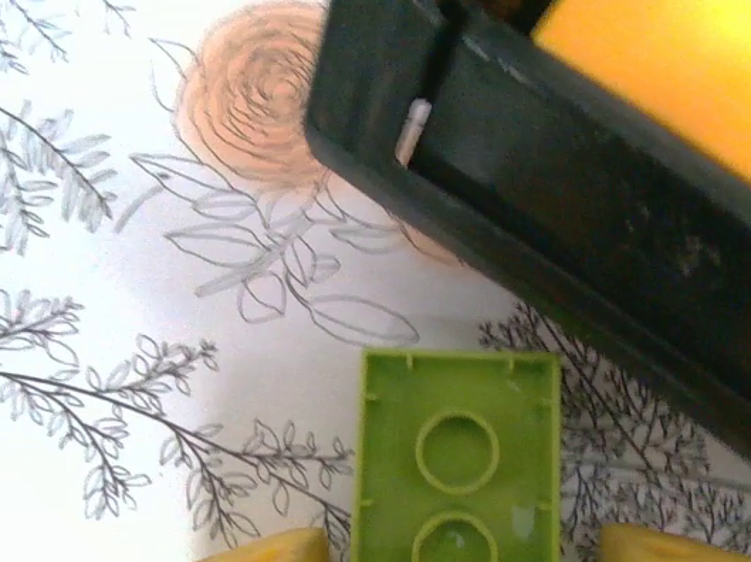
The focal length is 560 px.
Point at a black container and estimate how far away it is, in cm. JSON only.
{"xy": [535, 173], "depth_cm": 5.5}
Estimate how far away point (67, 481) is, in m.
0.095
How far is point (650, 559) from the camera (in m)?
0.075
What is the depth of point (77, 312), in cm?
10.0
